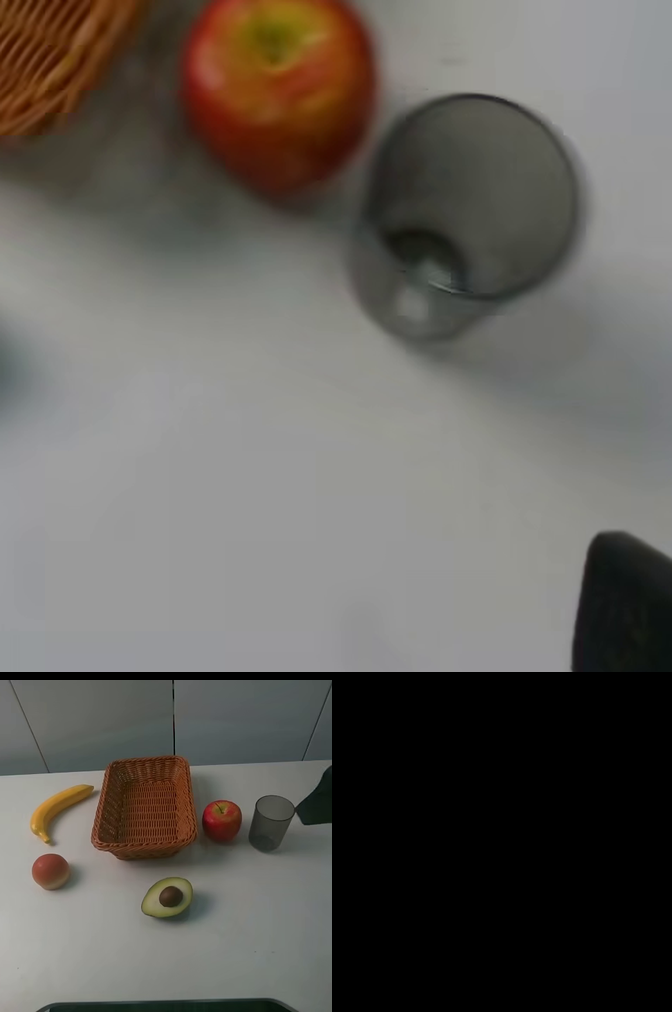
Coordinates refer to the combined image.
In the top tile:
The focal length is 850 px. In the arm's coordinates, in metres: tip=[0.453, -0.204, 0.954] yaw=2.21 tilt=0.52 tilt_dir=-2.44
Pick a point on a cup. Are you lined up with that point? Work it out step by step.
Cup: at (466, 212)
Going straight down, the gripper lands at: (254, 491)
Offset right in the image ~ 0.088 m
Offset up in the image ~ 0.113 m
Image right, in the arm's axes = (cos(yaw), sin(yaw)) = (cos(2.21), sin(2.21)) = (-0.597, 0.803)
Image up, in the arm's axes = (-sin(yaw), cos(yaw)) = (-0.803, -0.597)
Move = offset right * image right + offset up * image up = 0.088 * (-0.597, 0.803) + 0.113 * (-0.803, -0.597) = (-0.143, 0.003) m
Goal = tip + move = (0.453, -0.204) + (-0.143, 0.003) = (0.310, -0.201) m
Length of the move = sqrt((-0.143)**2 + 0.003**2) = 0.143 m
Lined up (within 0.02 m)? 0.143 >= 0.02, so no
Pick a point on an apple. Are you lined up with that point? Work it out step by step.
Apple: at (278, 84)
Going straight down, the gripper lands at: (254, 491)
Offset right in the image ~ 0.011 m
Offset up in the image ~ 0.150 m
Image right, in the arm's axes = (cos(yaw), sin(yaw)) = (cos(2.21), sin(2.21)) = (-0.597, 0.803)
Image up, in the arm's axes = (-sin(yaw), cos(yaw)) = (-0.803, -0.597)
Move = offset right * image right + offset up * image up = 0.011 * (-0.597, 0.803) + 0.150 * (-0.803, -0.597) = (-0.127, -0.081) m
Goal = tip + move = (0.453, -0.204) + (-0.127, -0.081) = (0.326, -0.285) m
Length of the move = sqrt((-0.127)**2 + (-0.081)**2) = 0.151 m
Lined up (within 0.02 m)? 0.151 >= 0.02, so no
